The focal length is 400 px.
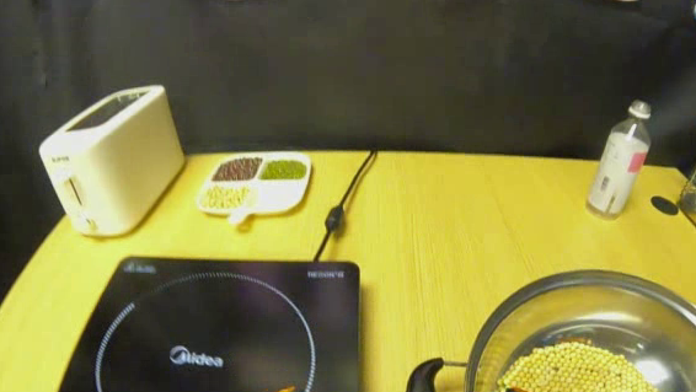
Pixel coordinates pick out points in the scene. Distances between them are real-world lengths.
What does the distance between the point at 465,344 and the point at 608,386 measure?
0.14 metres

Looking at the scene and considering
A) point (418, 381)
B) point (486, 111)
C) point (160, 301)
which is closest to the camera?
point (418, 381)

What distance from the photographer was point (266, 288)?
0.34 metres

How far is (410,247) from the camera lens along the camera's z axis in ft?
1.45

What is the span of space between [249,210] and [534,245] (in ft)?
1.17

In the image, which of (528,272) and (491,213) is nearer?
(528,272)

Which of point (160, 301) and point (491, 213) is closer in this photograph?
point (160, 301)

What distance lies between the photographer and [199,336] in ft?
0.96

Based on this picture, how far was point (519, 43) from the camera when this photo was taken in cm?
49.2

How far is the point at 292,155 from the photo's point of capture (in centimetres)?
61.2

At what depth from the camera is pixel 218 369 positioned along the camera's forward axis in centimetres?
26.5

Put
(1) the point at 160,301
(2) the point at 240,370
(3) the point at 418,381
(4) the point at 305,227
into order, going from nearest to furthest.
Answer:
(3) the point at 418,381 → (2) the point at 240,370 → (1) the point at 160,301 → (4) the point at 305,227

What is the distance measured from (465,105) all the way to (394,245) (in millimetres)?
282

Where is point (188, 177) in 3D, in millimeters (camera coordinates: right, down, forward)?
(-258, -38, 599)

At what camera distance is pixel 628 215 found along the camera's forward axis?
1.517ft

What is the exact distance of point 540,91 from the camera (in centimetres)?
53.6

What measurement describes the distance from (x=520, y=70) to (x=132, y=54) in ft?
2.00

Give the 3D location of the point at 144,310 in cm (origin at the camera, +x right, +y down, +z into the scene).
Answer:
(-19.4, 11.3, 31.7)

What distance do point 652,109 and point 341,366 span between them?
675 mm

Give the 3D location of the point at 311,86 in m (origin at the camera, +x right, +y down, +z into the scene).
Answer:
(-0.057, -0.184, 0.561)

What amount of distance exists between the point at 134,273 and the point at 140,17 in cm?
44.2

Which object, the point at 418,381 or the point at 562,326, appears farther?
the point at 562,326

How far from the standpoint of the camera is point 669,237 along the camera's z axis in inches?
16.13
